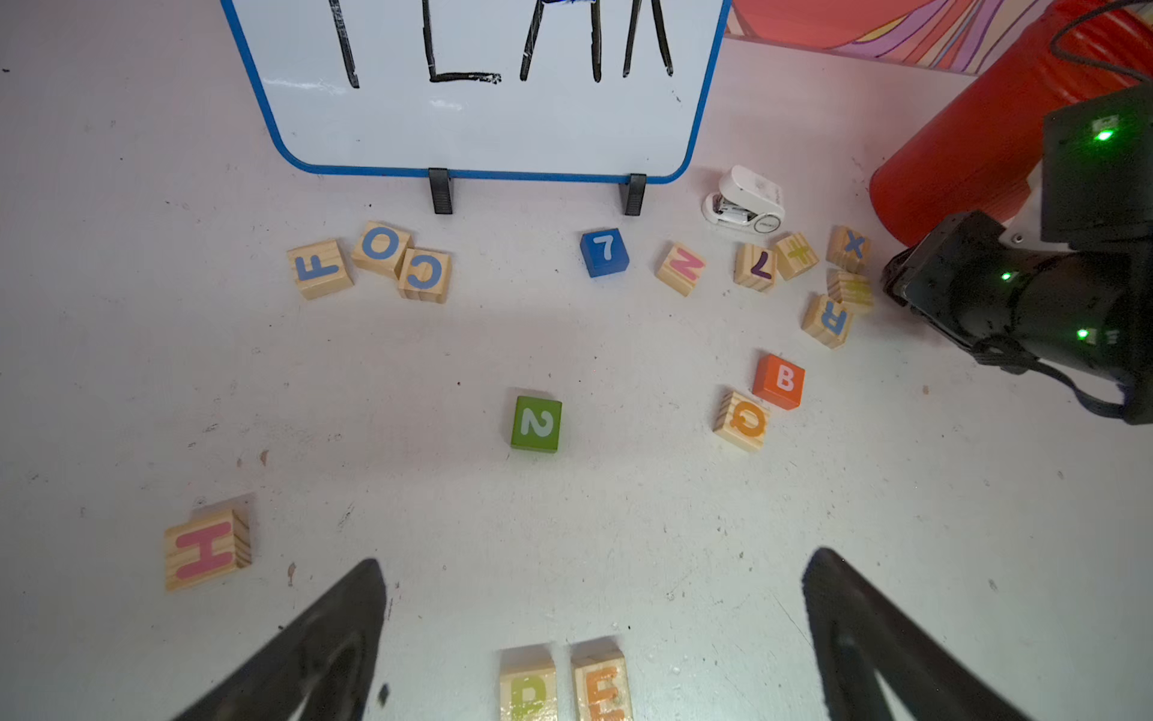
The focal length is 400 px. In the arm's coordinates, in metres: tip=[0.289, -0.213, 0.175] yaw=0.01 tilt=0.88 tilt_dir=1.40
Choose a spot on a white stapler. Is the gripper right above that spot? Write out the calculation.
White stapler: pixel (745, 199)
Going straight down, the gripper lands at: (518, 553)
Gap right in the image ≈ 0.166 m
Gap up in the image ≈ 0.243 m
Image right, in the arm's axes = (cos(yaw), sin(yaw)) = (cos(0.01), sin(0.01)) = (1.000, 0.010)
Image up, in the arm's axes = (-sin(yaw), cos(yaw)) = (-0.010, 1.000)
Move = gap right · image right + gap up · image up = 0.166 · (1.000, 0.010) + 0.243 · (-0.010, 1.000) = (0.164, 0.245) m
Target = tip + move = (0.289, -0.213) + (0.164, 0.245) = (0.453, 0.032) m
Length of the move = √(0.164² + 0.245²) = 0.295 m
Lined up (within 0.02 m)? 0.295 ≥ 0.02, so no
